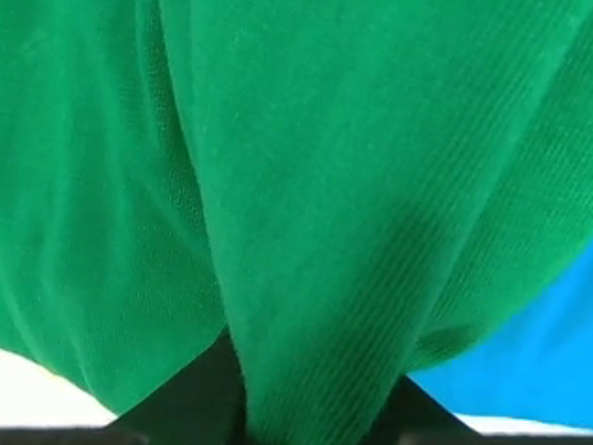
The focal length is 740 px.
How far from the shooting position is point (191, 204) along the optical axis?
0.466 feet

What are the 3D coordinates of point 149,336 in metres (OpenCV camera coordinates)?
(-0.032, 0.025, 0.162)

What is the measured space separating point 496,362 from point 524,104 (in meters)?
0.210

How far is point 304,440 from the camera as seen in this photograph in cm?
8.1

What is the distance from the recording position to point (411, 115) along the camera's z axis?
85mm

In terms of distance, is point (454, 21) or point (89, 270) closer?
point (454, 21)

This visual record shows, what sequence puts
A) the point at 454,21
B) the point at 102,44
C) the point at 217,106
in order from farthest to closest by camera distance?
1. the point at 102,44
2. the point at 217,106
3. the point at 454,21

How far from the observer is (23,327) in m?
0.185

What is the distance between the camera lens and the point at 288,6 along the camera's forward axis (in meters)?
0.098

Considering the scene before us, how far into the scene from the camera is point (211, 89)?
0.110 meters

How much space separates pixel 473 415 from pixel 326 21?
220mm

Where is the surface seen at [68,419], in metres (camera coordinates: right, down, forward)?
(-0.081, 0.070, 0.265)

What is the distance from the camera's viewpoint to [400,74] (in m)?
0.085

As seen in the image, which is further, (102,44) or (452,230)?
(102,44)

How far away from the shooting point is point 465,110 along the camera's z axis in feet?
0.267

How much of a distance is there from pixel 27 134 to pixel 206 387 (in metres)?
0.097

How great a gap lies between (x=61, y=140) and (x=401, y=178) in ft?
0.323

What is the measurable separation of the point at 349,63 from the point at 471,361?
198 mm

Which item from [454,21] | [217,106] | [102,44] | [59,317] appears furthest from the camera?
[59,317]

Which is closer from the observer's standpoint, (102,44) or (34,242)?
(102,44)

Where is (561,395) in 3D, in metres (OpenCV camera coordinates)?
(0.104, 0.068, 0.291)

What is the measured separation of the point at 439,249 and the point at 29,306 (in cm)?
12.4

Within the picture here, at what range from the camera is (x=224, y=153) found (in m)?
0.109
